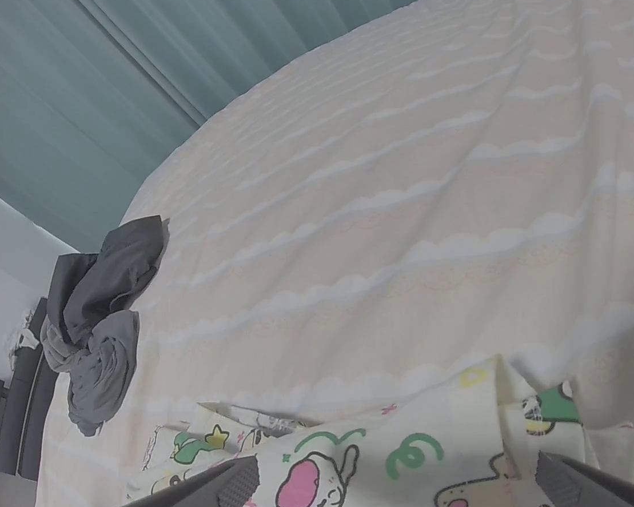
further back: the point at (510, 100) or the point at (514, 252): the point at (510, 100)
the point at (510, 362) z distance from camera: 11 centimetres
the point at (133, 161) z distance from camera: 171 centimetres
the point at (174, 77) or the point at (231, 393) farther away: the point at (174, 77)
lens-to-point at (619, 288) distance: 9 centimetres
